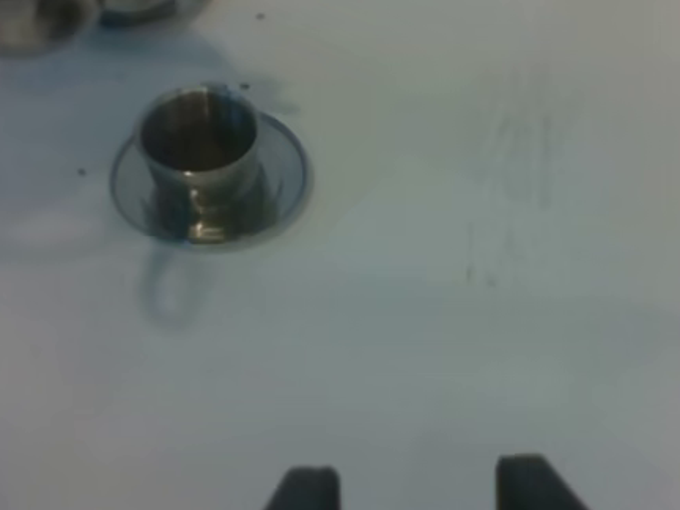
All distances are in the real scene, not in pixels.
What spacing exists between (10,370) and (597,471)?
0.831ft

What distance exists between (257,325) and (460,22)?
24.5 cm

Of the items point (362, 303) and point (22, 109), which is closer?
point (362, 303)

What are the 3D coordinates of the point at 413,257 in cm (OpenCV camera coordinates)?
(3.6, 0.1, 46.3)

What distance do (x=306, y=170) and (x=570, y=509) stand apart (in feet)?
1.316

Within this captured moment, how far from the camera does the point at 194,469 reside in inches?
15.51

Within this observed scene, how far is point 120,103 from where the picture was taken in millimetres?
528

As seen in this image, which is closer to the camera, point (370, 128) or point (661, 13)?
point (370, 128)

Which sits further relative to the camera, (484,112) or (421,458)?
(484,112)

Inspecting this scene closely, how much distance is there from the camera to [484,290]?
0.451 meters

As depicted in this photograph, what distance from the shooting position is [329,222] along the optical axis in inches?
18.78

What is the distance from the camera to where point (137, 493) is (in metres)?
0.388

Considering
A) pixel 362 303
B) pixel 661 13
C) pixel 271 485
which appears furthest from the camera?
pixel 661 13

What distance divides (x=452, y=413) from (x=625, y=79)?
245 mm

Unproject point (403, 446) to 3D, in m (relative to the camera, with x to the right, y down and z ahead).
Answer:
(0.027, 0.080, 0.400)

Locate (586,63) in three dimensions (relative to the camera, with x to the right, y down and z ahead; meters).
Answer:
(0.143, -0.111, 0.553)

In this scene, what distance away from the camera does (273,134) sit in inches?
19.86

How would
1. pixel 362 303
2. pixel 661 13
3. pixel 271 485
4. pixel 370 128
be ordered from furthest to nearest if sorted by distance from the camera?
1. pixel 661 13
2. pixel 370 128
3. pixel 362 303
4. pixel 271 485

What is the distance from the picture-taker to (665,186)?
0.494 m

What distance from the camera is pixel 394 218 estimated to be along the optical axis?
48.0cm

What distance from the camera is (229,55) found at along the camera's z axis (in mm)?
553

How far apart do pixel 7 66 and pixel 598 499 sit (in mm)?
387

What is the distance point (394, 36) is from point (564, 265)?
18.6 centimetres
